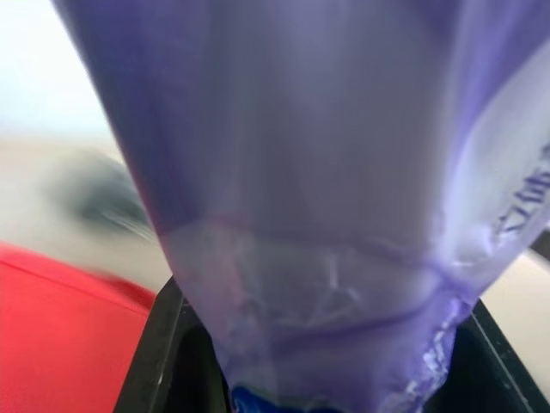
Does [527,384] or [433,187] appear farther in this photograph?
[433,187]

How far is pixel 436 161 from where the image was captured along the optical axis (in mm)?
102

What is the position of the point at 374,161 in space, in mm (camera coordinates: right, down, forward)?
(31, -15, 106)

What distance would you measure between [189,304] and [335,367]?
3.4 cm

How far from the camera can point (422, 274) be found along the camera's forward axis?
8.3cm

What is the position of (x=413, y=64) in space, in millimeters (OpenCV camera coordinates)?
(43, -45, 105)

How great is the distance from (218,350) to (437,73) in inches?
3.98

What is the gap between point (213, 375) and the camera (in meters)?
0.069

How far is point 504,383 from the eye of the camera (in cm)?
5.7

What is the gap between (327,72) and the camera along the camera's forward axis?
0.113 meters

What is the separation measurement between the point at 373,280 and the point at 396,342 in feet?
0.056

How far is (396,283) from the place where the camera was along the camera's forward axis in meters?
0.081

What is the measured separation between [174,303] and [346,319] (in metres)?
0.037

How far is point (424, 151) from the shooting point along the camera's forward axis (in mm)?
102

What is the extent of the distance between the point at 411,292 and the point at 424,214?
31mm

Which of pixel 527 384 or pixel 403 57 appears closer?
pixel 527 384

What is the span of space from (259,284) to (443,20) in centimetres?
9.8

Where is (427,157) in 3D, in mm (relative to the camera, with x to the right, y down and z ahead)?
(46, -15, 102)

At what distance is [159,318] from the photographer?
0.067 m

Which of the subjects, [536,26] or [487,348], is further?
[536,26]

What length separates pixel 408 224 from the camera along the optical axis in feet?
0.330
